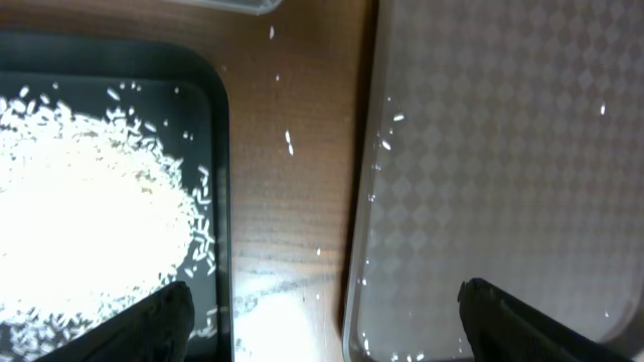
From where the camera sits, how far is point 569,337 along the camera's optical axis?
0.197ft

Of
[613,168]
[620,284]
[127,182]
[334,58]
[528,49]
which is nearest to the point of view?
[127,182]

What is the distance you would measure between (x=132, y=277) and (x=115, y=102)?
0.310 ft

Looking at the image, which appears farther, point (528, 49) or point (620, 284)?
point (620, 284)

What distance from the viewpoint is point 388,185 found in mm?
213

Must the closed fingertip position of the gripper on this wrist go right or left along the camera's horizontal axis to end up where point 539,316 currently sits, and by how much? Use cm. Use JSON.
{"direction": "right", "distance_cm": 4.7}

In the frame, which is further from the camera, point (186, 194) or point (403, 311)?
point (403, 311)

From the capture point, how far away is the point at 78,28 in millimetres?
161

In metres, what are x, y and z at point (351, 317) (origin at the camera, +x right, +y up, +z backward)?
(0.019, -0.091, -0.219)

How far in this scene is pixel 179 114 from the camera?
6.87 inches

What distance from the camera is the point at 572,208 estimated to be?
0.257 metres

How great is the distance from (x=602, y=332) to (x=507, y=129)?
21.3 centimetres

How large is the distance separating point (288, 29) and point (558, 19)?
0.193 metres

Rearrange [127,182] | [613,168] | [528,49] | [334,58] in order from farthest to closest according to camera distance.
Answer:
1. [613,168]
2. [528,49]
3. [334,58]
4. [127,182]

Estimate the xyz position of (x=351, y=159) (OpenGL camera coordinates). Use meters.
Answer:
(0.017, 0.014, -0.207)

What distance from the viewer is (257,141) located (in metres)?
0.191

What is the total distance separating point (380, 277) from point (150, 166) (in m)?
0.157

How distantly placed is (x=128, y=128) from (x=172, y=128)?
2.1cm

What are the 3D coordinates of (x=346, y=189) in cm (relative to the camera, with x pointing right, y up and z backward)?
(1.4, -0.5, -20.9)

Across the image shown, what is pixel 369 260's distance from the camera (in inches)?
8.55

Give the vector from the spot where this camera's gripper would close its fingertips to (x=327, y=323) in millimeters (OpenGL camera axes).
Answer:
(3, -62, -124)

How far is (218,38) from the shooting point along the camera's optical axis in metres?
0.178

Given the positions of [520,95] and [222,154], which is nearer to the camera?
[222,154]

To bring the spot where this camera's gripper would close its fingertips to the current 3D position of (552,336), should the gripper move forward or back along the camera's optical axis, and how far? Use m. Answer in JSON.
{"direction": "back", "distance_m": 0.035}

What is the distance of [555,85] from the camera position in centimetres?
23.6

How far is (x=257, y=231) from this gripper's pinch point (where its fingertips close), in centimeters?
11.0

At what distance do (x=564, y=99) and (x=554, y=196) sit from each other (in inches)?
2.90
